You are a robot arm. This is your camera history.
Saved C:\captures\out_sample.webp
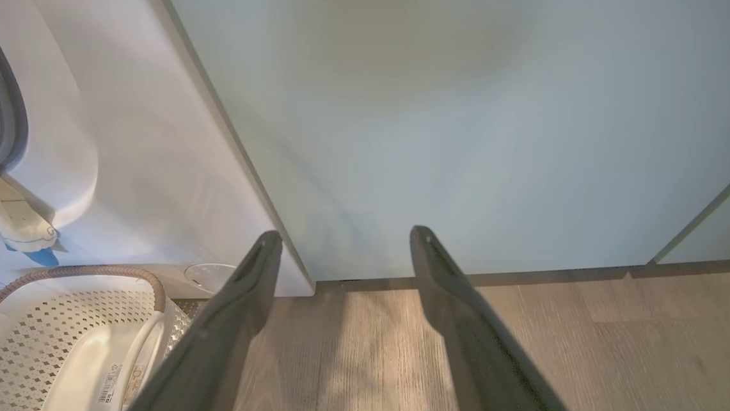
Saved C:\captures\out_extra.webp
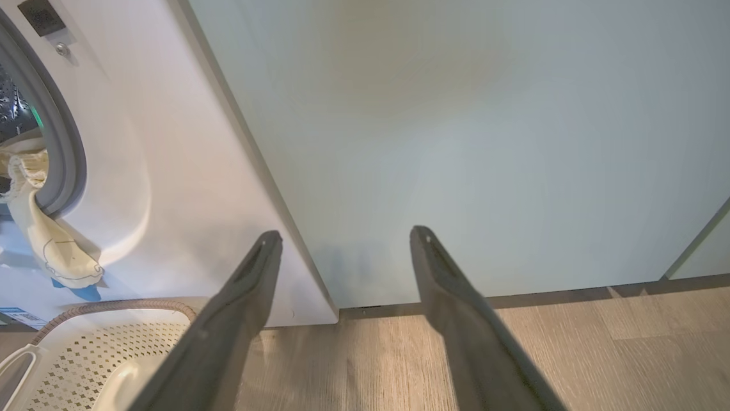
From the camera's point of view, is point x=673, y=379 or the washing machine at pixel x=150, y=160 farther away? point x=673, y=379
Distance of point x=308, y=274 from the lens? 14.9in
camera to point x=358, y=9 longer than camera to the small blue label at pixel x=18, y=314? no
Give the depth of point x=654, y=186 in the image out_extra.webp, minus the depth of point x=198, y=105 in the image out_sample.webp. 3.0in
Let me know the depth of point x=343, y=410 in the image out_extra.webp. 16.8in
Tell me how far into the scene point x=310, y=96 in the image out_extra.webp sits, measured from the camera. 8.2in
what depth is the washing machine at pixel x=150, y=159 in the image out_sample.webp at 9.5in
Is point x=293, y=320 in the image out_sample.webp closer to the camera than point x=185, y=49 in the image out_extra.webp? no
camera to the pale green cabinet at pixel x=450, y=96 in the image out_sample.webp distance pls 8.0in
